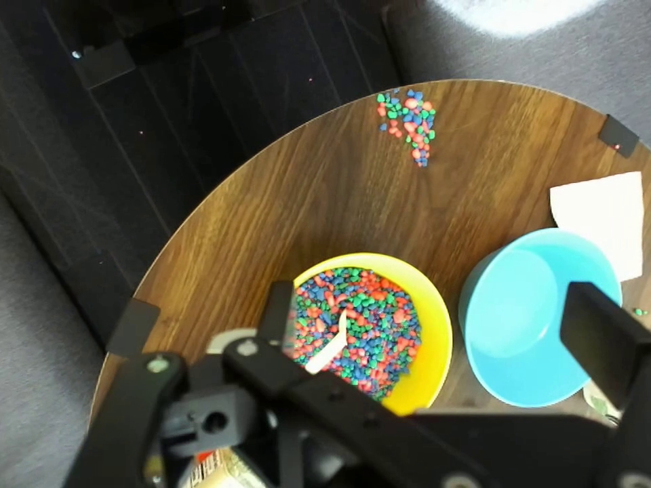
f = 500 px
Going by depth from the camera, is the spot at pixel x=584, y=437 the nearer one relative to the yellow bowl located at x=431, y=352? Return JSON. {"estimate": true}
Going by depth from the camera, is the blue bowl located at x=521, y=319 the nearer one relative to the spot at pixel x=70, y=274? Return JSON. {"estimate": true}
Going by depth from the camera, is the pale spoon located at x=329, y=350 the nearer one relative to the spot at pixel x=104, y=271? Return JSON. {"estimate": true}
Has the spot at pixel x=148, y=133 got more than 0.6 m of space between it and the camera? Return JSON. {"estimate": true}
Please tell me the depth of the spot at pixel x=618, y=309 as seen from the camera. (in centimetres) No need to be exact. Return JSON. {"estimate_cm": 13}
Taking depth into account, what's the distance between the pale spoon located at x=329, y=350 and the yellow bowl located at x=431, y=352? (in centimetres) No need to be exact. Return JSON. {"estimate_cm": 10}
